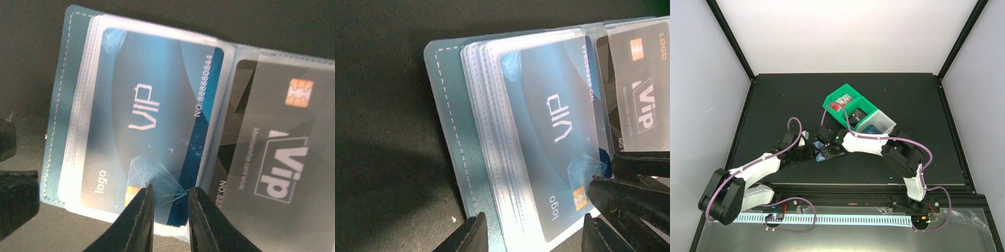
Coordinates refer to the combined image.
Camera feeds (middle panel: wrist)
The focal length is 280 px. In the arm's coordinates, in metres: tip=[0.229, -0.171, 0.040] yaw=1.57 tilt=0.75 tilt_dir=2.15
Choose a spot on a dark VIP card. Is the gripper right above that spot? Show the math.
Dark VIP card: at (642, 98)
Going straight down, the gripper lands at: (498, 212)
Offset right in the picture ≈ 0.088 m
Offset up in the picture ≈ 0.050 m
Picture right, in the arm's axes = (cos(yaw), sin(yaw)) = (cos(1.57), sin(1.57)) = (0.001, 1.000)
Picture up, in the arm's axes = (-sin(yaw), cos(yaw)) = (-1.000, 0.001)
Move = offset right × picture right + offset up × picture up = 0.088 × (0.001, 1.000) + 0.050 × (-1.000, 0.001) = (-0.050, 0.088) m
New position = tip + move = (0.229, -0.171) + (-0.050, 0.088) = (0.179, -0.083) m
Length of the move = √((-0.050)² + 0.088²) = 0.101 m
Lined up (within 0.02 m)? 0.101 ≥ 0.02, so no
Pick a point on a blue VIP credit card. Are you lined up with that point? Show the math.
Blue VIP credit card: at (554, 119)
Going straight down, the gripper lands at: (498, 212)
Offset right in the picture ≈ 0.024 m
Offset up in the picture ≈ 0.038 m
Picture right, in the arm's axes = (cos(yaw), sin(yaw)) = (cos(1.57), sin(1.57)) = (0.001, 1.000)
Picture up, in the arm's axes = (-sin(yaw), cos(yaw)) = (-1.000, 0.001)
Move = offset right × picture right + offset up × picture up = 0.024 × (0.001, 1.000) + 0.038 × (-1.000, 0.001) = (-0.038, 0.024) m
New position = tip + move = (0.229, -0.171) + (-0.038, 0.024) = (0.191, -0.147) m
Length of the move = √((-0.038)² + 0.024²) = 0.045 m
Lined up (within 0.02 m)? 0.045 ≥ 0.02, so no
